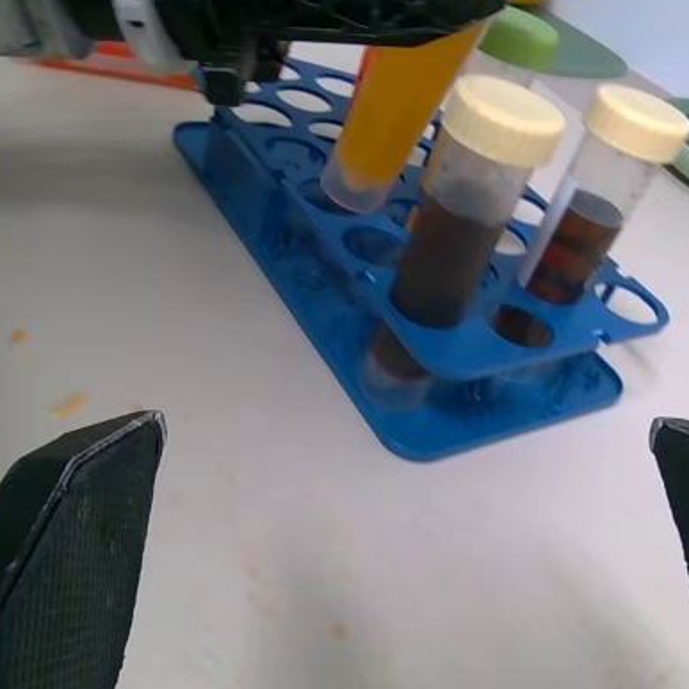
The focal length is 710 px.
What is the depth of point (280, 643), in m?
0.19
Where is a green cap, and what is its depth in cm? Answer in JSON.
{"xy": [522, 40], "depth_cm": 26.1}
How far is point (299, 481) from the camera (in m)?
0.23
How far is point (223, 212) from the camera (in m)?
0.33
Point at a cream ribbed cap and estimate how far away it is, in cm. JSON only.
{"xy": [494, 118], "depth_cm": 19.3}
